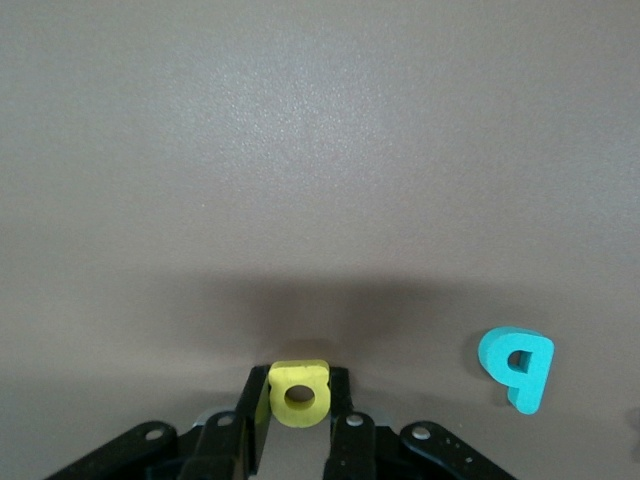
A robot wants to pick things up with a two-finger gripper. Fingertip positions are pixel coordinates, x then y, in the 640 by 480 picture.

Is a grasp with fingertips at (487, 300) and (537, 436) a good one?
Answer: Yes

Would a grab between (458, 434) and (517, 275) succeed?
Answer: No

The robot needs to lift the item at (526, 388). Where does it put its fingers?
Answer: [[483, 412], [539, 311]]

